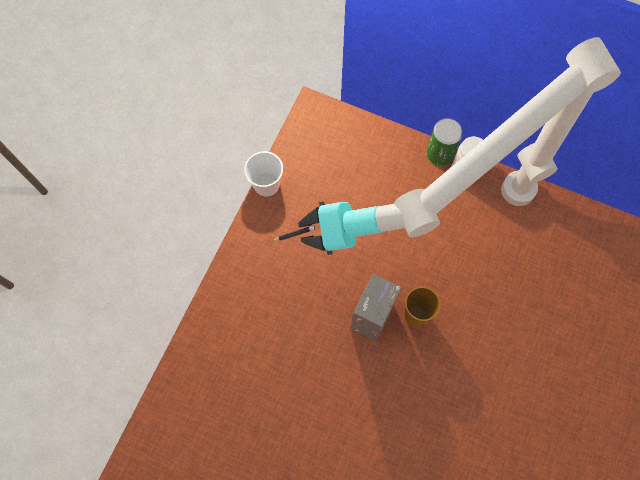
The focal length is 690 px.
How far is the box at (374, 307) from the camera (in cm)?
138.0
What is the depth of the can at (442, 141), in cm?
155.2
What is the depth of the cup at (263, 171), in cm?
158.9
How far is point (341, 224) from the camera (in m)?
1.275
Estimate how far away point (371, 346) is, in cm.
153.1
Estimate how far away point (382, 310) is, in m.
1.395
